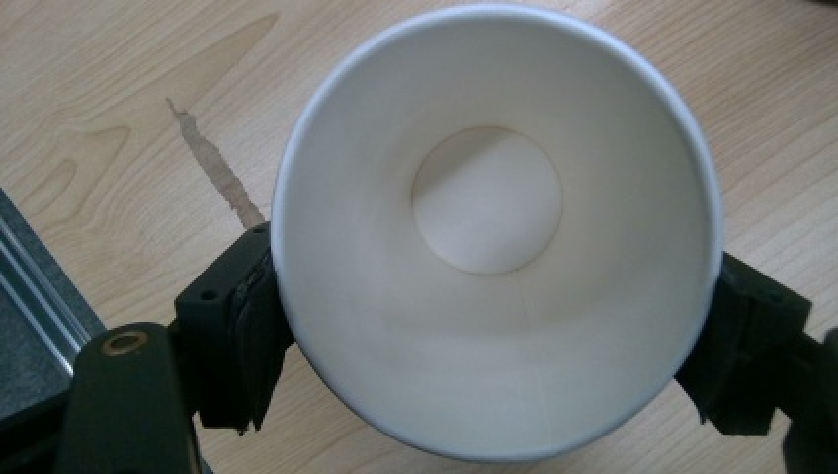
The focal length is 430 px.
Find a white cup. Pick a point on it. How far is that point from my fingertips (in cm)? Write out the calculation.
Where the fingertips would meet: at (457, 244), depth ~ 11.2 cm
White cup: at (497, 226), depth ~ 14.0 cm
Ahead = object depth - fingertip depth = 14.0 - 11.2 = 2.8 cm
Right of the fingertips ~ 1.5 cm
Down from the fingertips ~ -0.6 cm
Straight-line distance = sqrt(ahead**2 + right**2 + down**2) = sqrt(2.8**2 + 1.5**2 + (-0.6)**2) = 3.2 cm
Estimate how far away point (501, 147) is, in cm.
13.3
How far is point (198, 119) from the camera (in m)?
0.163
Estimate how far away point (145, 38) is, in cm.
16.1
